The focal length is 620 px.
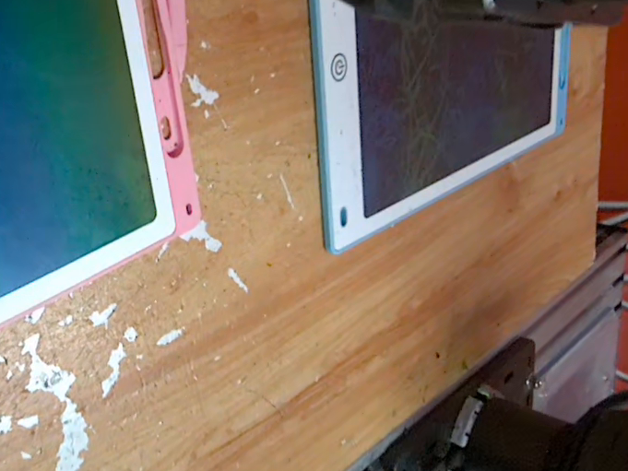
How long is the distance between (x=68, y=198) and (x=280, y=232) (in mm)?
132

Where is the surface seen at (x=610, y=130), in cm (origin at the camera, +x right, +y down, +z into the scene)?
(26.1, -9.3, 73.0)

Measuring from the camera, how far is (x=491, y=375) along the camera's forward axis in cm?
54.6

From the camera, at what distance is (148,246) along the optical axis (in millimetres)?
260

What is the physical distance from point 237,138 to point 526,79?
28.1 centimetres

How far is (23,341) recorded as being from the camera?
220mm

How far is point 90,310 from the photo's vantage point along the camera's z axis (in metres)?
0.245

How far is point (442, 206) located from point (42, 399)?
30.2 cm

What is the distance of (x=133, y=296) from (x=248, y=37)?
4.90 inches

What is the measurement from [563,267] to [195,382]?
42.5cm

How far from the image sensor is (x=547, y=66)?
1.766 feet

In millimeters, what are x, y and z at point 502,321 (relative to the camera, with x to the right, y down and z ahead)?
(132, 63, 557)

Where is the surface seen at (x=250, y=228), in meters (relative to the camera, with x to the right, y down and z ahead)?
(-0.033, -0.003, 0.316)

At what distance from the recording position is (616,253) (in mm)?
739

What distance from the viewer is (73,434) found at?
245 millimetres

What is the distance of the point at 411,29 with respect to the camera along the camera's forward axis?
39.4 cm

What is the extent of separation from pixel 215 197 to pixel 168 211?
33mm

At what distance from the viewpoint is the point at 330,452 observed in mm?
399
